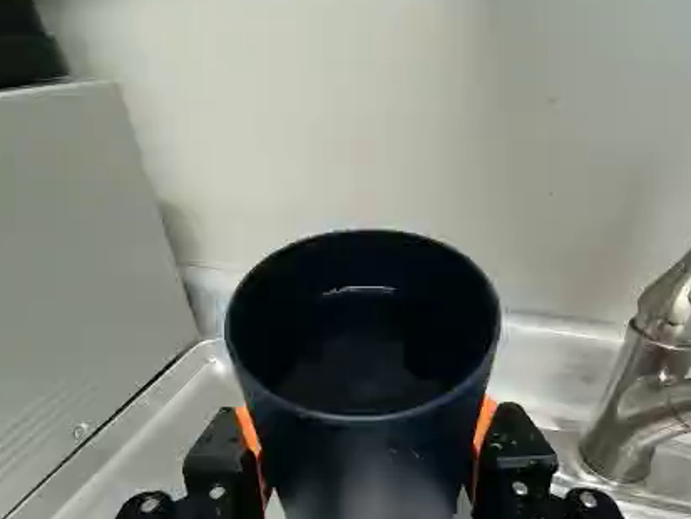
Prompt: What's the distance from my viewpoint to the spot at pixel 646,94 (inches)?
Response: 12.5 in

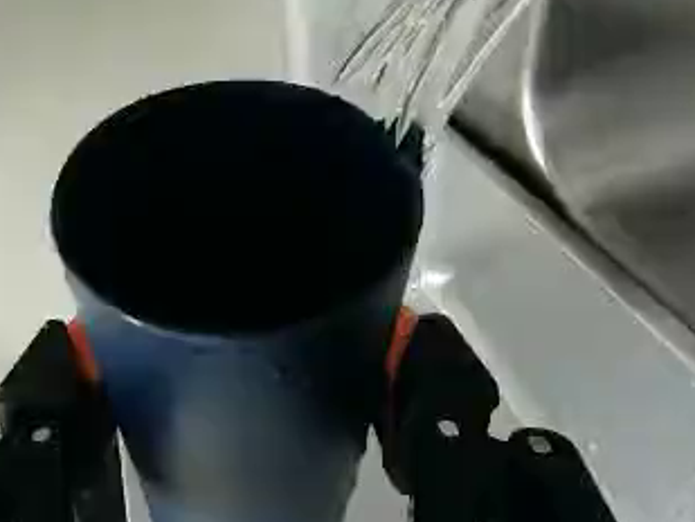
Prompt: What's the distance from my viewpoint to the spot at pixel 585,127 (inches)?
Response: 13.3 in

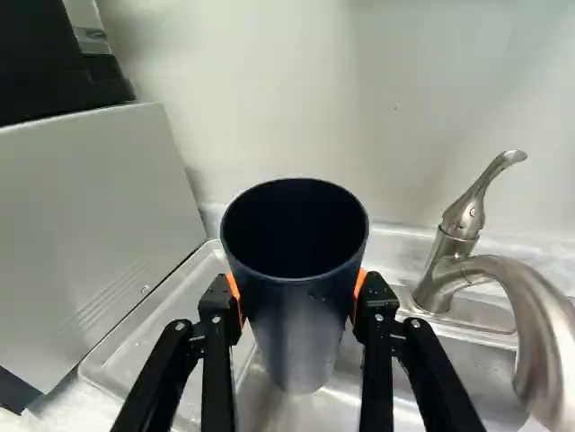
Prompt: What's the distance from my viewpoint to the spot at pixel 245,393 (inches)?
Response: 11.1 in

